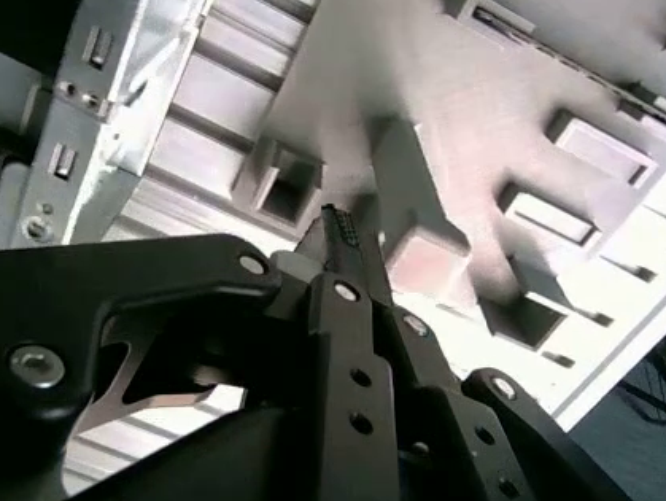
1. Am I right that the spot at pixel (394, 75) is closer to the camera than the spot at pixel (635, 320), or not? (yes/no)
Yes.
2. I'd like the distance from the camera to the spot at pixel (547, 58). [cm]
33.9 cm.
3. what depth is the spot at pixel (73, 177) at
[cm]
19.3 cm.
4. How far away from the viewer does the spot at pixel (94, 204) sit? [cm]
31.0 cm.
